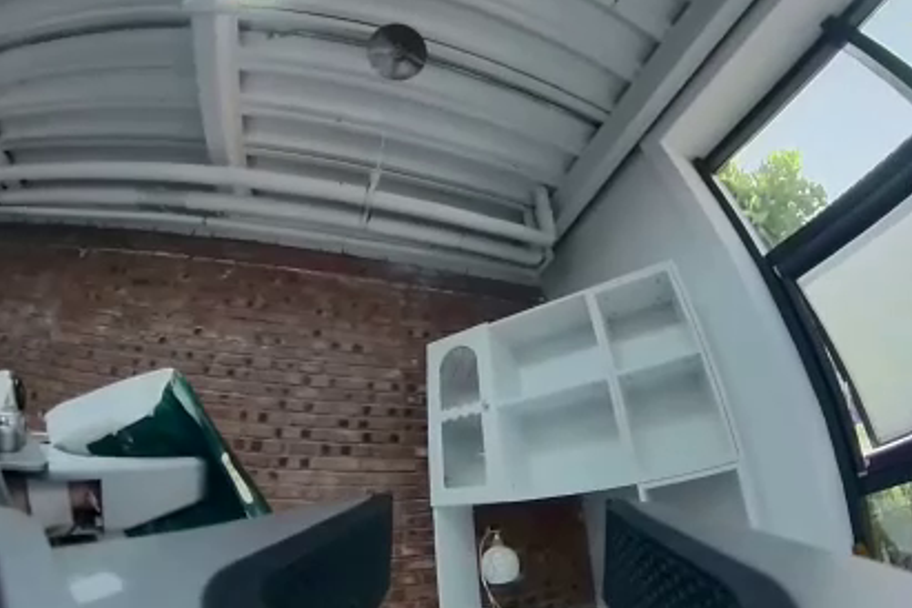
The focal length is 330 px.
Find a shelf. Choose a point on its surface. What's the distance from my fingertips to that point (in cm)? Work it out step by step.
Where the fingertips would meet: pixel (472, 495), depth ≈ 10.7 cm
Shelf: pixel (589, 384), depth ≈ 101.7 cm
Forward = object depth − fingertip depth = 101.7 − 10.7 = 91.0 cm
Right of the fingertips ≈ 30.6 cm
Down from the fingertips ≈ 9.3 cm
Straight-line distance = √(forward² + right² + down²) = √(91.0² + 30.6² + 9.3²) = 96.5 cm
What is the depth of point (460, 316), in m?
1.804
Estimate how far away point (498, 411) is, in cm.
111.6
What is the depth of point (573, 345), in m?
1.323
